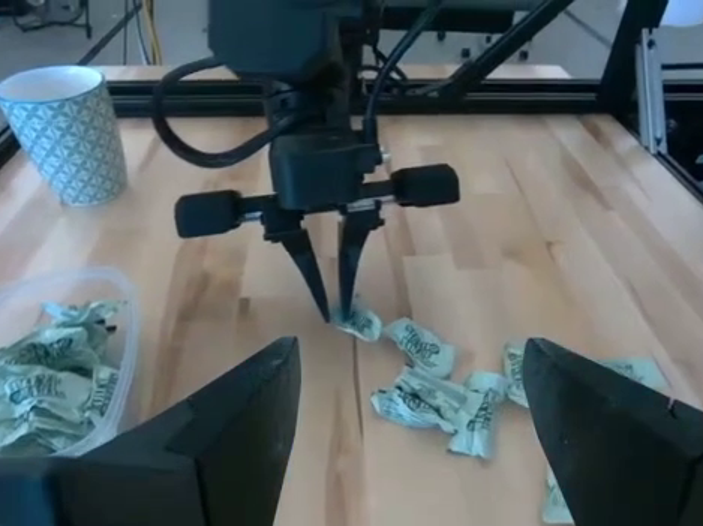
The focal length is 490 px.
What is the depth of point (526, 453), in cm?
28.3
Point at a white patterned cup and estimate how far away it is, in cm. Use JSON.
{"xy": [63, 132], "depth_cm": 40.1}
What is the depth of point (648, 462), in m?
0.066
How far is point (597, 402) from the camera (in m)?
0.077
